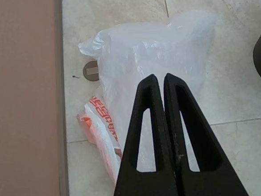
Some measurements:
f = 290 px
Seen from the camera, point (43, 155) lies at a depth of 21.1 inches.
Taking depth into account, point (121, 15) and point (83, 48) are 8.9 inches apart.
The z-distance from the camera to point (121, 15) is 33.0 inches.
As the crow flies, point (215, 96) to point (75, 118) is 14.0 inches.
Along the optical axis, point (75, 118) is offset behind point (116, 42) by 4.2 inches.
The actual distance between point (254, 95) and point (43, 155) is close to 20.6 inches.
